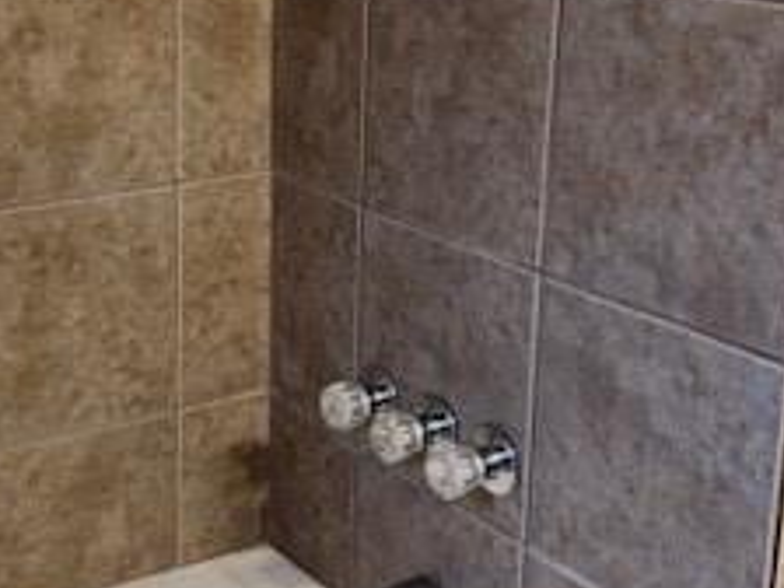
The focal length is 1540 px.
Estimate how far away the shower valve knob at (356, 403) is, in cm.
167.3
